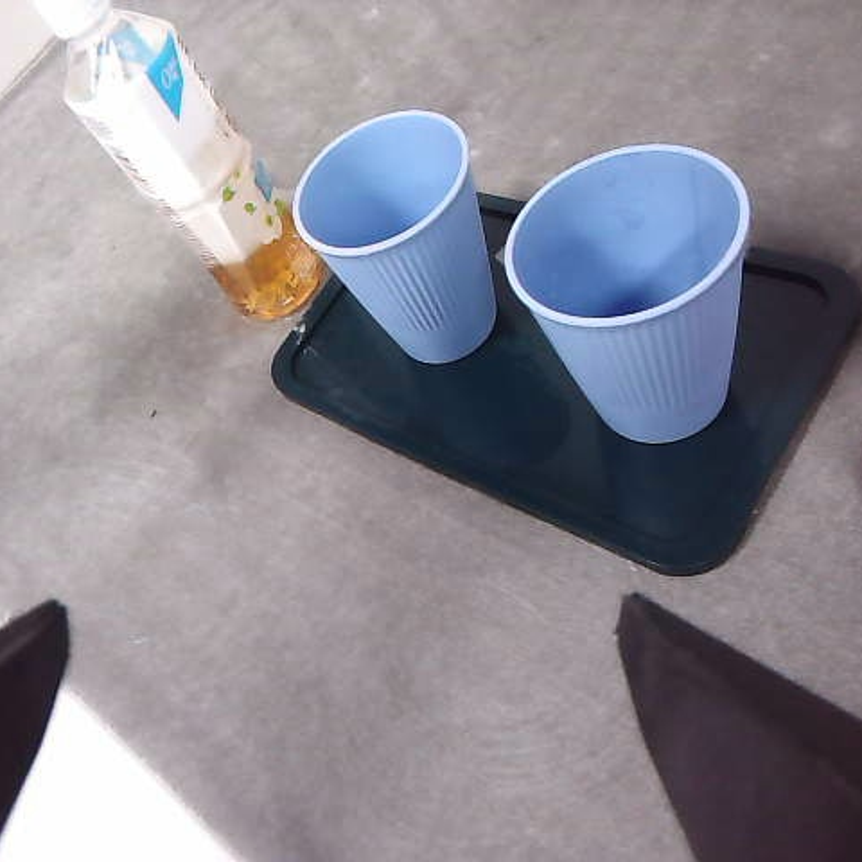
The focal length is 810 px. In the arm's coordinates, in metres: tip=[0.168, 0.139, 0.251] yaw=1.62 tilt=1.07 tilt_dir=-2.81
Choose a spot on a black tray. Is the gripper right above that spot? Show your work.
Black tray: pixel (498, 421)
Spot straight below the gripper: (629, 857)
Offset right in the image ~ -0.022 m
Offset up in the image ~ 0.190 m
Image right, in the arm's axes = (cos(yaw), sin(yaw)) = (cos(1.62), sin(1.62)) = (-0.049, 0.999)
Image up, in the arm's axes = (-sin(yaw), cos(yaw)) = (-0.999, -0.049)
Move = offset right * image right + offset up * image up = -0.022 * (-0.049, 0.999) + 0.190 * (-0.999, -0.049) = (-0.189, -0.031) m
New position = tip + move = (0.168, 0.139) + (-0.189, -0.031) = (-0.021, 0.108) m
Distance to move = sqrt((-0.189)**2 + (-0.031)**2) = 0.192 m
Lined up (within 0.02 m)? 0.192 >= 0.02, so no
